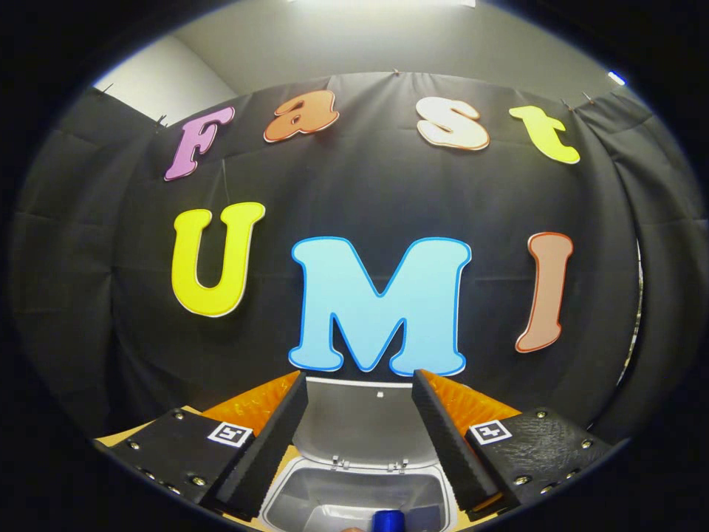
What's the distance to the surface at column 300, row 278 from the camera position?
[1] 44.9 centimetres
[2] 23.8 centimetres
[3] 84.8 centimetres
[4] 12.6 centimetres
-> 1
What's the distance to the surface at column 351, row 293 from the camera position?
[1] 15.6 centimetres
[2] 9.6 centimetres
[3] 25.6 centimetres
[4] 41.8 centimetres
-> 4
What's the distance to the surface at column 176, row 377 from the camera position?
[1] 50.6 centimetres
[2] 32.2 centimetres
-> 1
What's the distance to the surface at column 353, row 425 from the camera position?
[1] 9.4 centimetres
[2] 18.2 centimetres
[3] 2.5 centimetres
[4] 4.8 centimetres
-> 2
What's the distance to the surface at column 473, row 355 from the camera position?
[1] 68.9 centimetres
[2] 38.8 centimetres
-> 2
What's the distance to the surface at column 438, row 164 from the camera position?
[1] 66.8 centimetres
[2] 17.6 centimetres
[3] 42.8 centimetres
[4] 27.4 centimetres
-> 3
